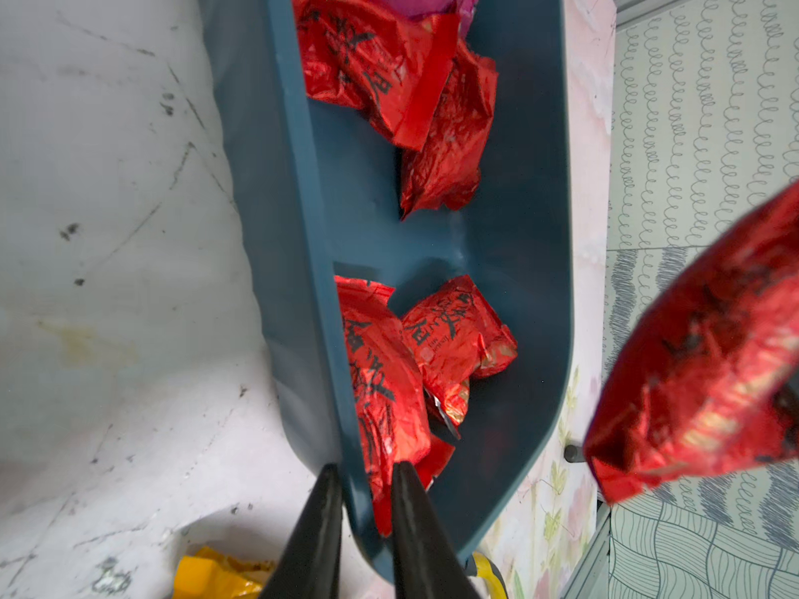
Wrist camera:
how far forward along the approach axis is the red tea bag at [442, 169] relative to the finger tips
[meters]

0.119 m.

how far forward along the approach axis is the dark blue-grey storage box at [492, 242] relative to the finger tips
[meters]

0.142 m.

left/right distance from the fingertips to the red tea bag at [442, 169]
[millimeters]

Right 38 mm.

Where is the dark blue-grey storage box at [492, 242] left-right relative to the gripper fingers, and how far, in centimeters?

Right 7.9 cm.

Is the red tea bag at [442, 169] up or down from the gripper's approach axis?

Up.

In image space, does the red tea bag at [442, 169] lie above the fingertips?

Yes.

